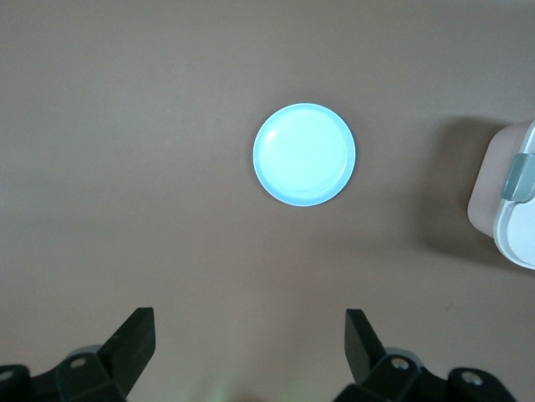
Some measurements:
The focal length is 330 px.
[INFO] claw alignment to the white lidded box near column 501, row 205: Right 0.337 meters and up 0.035 meters
[INFO] remaining stroke from the jaw tips to the white lidded box near column 501, row 205: 0.294 meters
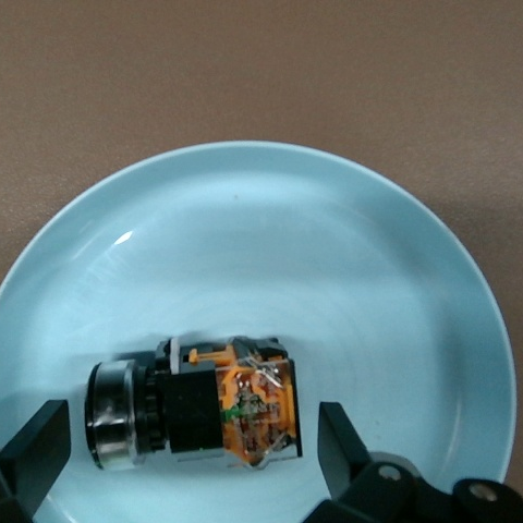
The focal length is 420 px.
[INFO] claw alignment to the pale blue plate near column 250, row 251: Right 0.021 meters and up 0.069 meters
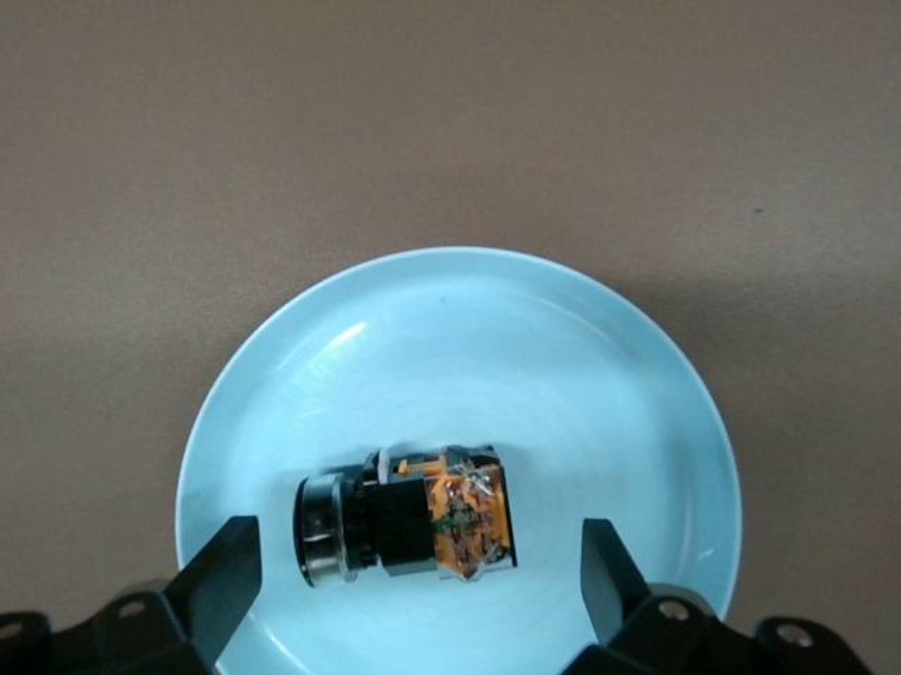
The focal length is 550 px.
[INFO] claw alignment to the orange switch near column 424, row 513: Right 0.001 meters and up 0.010 meters
